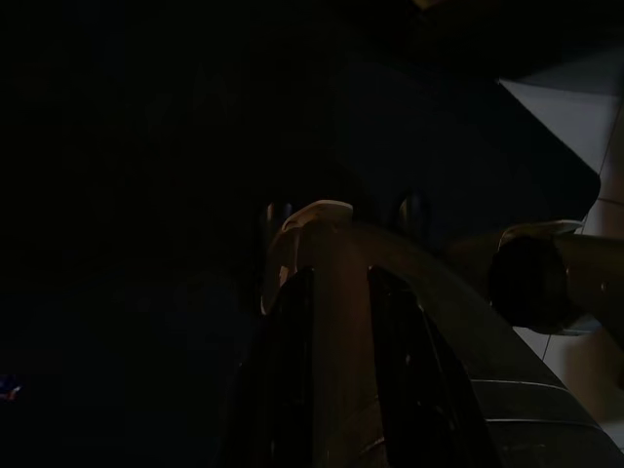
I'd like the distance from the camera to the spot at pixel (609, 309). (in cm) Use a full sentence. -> The spot at pixel (609, 309) is at a depth of 26.7 centimeters.
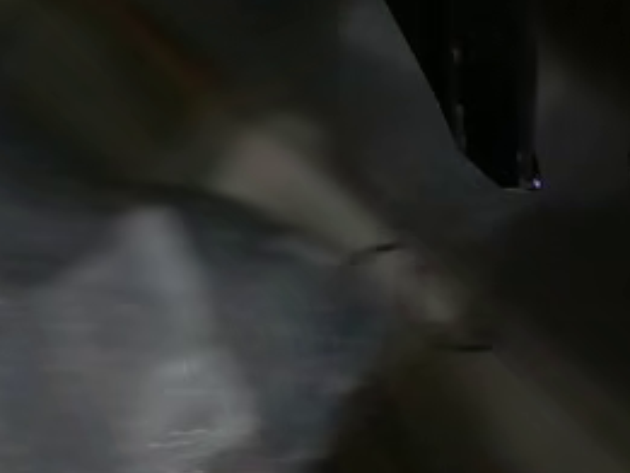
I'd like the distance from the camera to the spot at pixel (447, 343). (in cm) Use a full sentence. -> The spot at pixel (447, 343) is at a depth of 71.9 centimeters.
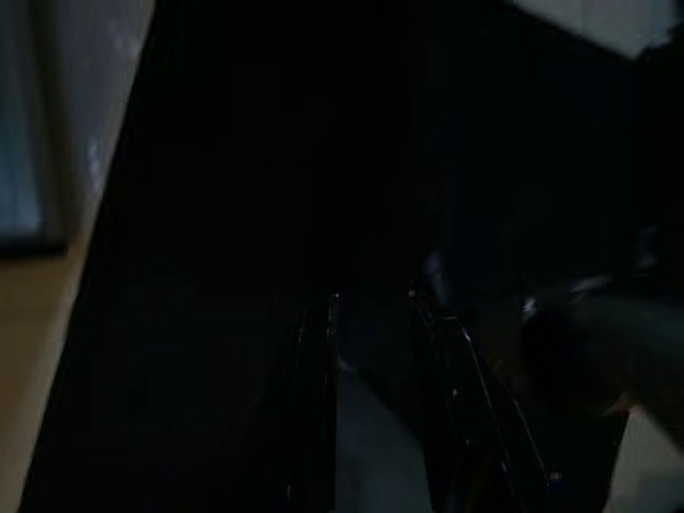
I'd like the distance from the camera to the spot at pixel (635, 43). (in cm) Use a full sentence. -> The spot at pixel (635, 43) is at a depth of 80.3 centimeters.
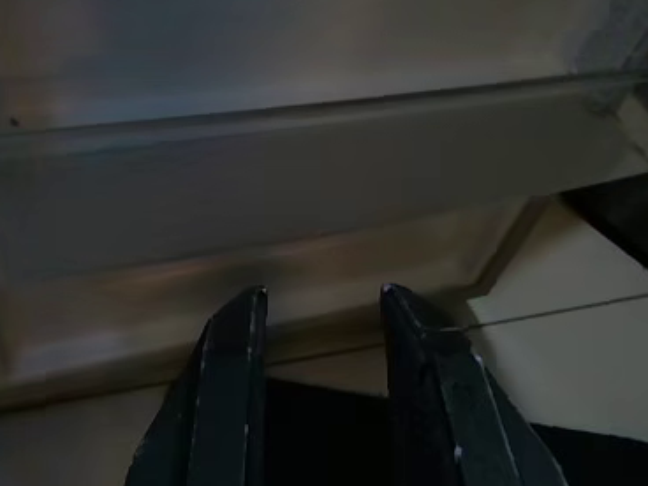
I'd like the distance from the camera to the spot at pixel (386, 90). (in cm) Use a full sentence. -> The spot at pixel (386, 90) is at a depth of 44.6 centimeters.
